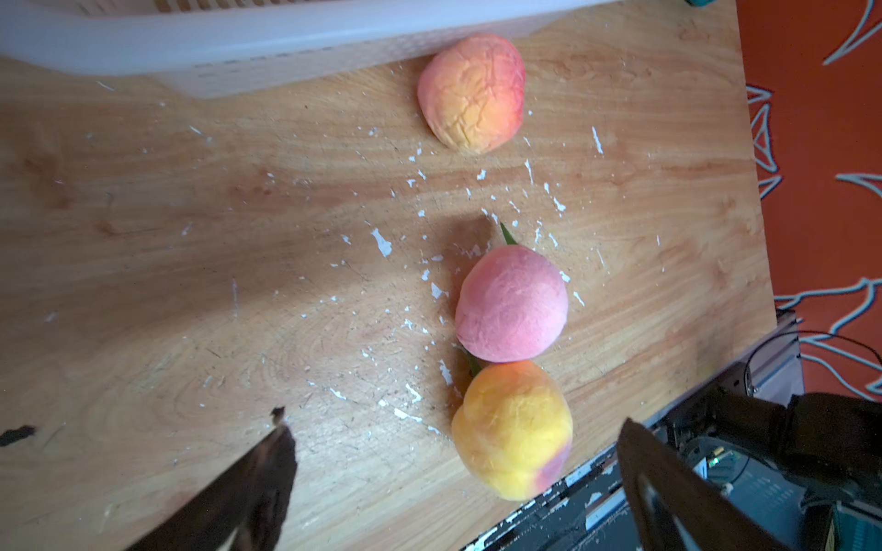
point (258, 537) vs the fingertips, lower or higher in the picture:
lower
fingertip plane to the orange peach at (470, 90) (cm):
15.2
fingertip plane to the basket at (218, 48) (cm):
5.1
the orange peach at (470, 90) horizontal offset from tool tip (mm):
right by 15
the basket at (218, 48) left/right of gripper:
left
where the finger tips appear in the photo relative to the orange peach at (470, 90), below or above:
below
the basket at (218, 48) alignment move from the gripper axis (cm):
left by 7.0; up by 10.1
